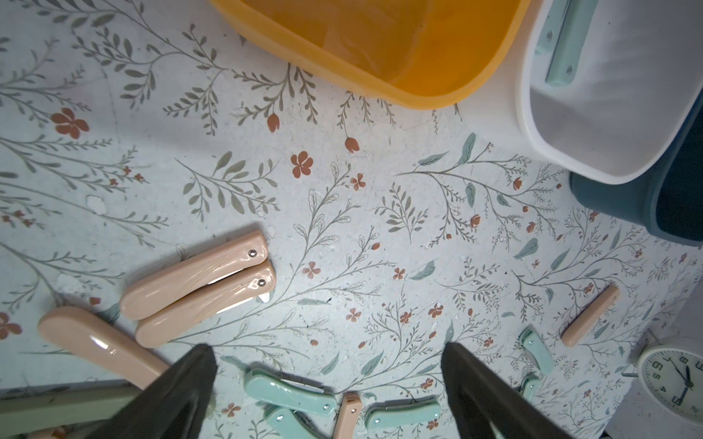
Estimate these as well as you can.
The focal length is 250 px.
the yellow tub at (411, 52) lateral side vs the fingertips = right
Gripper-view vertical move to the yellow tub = up
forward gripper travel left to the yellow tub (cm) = 14
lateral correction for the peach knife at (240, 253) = left
